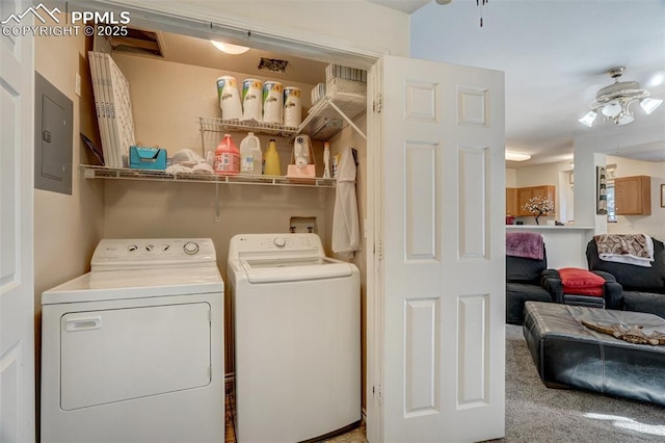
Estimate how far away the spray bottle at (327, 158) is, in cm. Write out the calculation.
Edge pixels: (326, 141), (326, 178)
Real size ≈ 27.5 cm
Size in the image = 178 − 141 = 37 px
Focal length ≈ 320 px
Distance from the camera = focal length × real size ÷ size in the image = 320 × 27.5 ÷ 37 = 237.8 cm
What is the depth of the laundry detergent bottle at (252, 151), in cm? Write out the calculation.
Edge pixels: (251, 132), (251, 174)
Real size ≈ 29.9 cm
Size in the image = 174 − 132 = 42 px
Distance from the camera = focal length × real size ÷ size in the image = 320 × 29.9 ÷ 42 = 227.8 cm
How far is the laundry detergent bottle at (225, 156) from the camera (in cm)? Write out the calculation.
Edge pixels: (227, 133), (227, 174)
Real size ≈ 26.8 cm
Size in the image = 174 − 133 = 41 px
Distance from the camera = focal length × real size ÷ size in the image = 320 × 26.8 ÷ 41 = 209.2 cm
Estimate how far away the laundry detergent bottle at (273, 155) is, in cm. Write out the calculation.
Edge pixels: (272, 138), (272, 176)
Real size ≈ 27.1 cm
Size in the image = 176 − 138 = 38 px
Distance from the camera = focal length × real size ÷ size in the image = 320 × 27.1 ÷ 38 = 228.2 cm
